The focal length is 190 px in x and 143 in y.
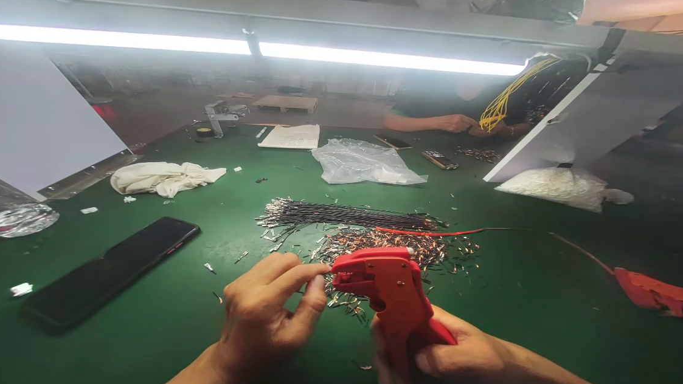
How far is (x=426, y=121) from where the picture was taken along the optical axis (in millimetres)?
754

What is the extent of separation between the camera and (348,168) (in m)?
0.489

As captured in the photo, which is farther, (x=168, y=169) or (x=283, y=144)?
(x=283, y=144)

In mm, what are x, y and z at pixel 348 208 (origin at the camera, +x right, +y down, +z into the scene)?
(13, 44, 380)

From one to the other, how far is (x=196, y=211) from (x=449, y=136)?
3.114 ft

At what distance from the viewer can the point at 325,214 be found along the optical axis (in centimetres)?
35.9

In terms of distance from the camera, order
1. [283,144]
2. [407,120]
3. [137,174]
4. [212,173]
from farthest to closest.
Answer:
1. [407,120]
2. [283,144]
3. [212,173]
4. [137,174]

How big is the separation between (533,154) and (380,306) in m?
0.578

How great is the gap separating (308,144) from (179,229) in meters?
0.462

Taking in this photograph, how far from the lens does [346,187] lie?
460 mm

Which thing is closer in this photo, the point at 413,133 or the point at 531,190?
the point at 531,190

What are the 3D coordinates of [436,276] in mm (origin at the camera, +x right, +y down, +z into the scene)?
(138, 164, 294)

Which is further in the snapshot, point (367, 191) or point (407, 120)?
point (407, 120)

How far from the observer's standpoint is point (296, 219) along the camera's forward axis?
0.354m

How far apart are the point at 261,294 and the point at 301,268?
35 mm

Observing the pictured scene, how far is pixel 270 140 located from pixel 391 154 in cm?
40.4

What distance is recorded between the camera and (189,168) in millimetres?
407

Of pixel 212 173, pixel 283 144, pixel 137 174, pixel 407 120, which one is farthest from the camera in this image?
pixel 407 120

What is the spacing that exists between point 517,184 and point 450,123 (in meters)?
0.388

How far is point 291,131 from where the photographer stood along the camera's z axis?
71.9 cm

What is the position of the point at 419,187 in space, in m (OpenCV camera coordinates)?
(0.196, -0.015, 0.494)

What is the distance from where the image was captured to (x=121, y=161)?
46.3 cm

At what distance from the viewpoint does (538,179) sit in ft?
1.519
